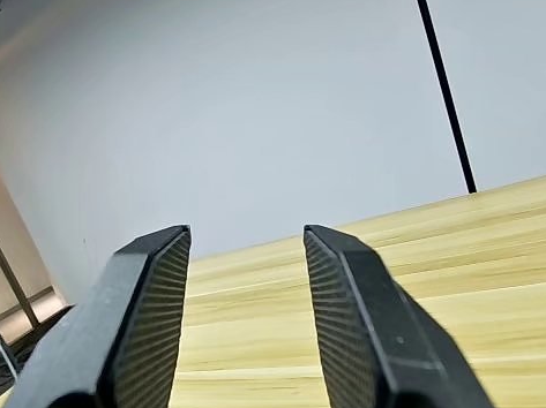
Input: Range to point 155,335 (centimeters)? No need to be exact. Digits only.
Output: 7
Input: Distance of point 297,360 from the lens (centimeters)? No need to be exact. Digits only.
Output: 45
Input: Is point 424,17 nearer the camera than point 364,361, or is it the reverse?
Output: point 364,361
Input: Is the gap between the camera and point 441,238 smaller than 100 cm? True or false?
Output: true
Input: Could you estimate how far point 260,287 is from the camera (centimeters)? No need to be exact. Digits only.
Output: 71
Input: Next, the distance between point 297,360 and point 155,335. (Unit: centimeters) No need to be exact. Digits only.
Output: 42
